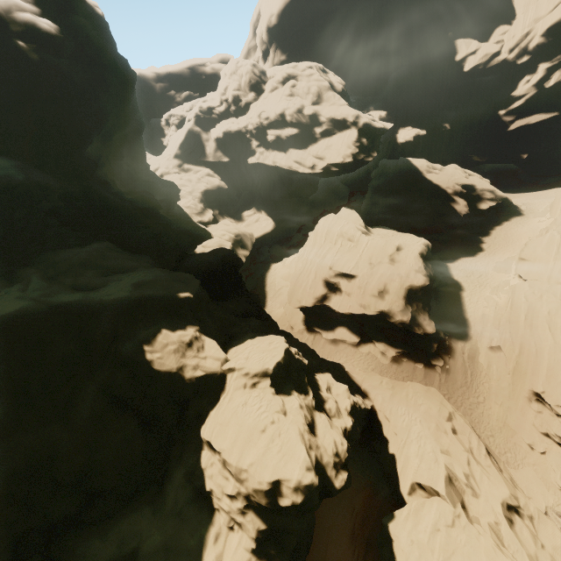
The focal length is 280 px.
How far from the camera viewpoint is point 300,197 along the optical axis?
52.6 metres

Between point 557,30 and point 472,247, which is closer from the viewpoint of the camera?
point 472,247

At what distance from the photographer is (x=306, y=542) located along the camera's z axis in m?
14.4

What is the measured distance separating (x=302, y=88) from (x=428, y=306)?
3960 centimetres

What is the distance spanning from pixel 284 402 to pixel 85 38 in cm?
3350

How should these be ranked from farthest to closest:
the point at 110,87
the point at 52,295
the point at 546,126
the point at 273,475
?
the point at 546,126
the point at 110,87
the point at 52,295
the point at 273,475

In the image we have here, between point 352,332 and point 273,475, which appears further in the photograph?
point 352,332

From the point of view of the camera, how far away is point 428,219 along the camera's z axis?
44781 mm

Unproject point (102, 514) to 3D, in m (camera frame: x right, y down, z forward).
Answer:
(-8.68, 11.42, 13.66)

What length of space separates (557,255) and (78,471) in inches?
1592

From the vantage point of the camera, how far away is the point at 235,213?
4938cm

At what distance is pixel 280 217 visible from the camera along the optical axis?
5003cm

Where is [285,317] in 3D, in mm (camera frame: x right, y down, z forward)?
(585, 4524, 34062)

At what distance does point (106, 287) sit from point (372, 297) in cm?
2293

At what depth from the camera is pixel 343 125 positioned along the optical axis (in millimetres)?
42344

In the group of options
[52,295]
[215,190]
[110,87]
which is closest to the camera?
[52,295]

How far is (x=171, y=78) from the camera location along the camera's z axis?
240 feet

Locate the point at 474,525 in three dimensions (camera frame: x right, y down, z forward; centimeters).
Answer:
(983, 1241, 1420)

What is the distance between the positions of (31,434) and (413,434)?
20733mm

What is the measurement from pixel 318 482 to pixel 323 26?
97804 mm

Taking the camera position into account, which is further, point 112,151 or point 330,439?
point 112,151

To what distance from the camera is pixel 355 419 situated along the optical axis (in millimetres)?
17250

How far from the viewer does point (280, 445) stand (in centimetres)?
1305
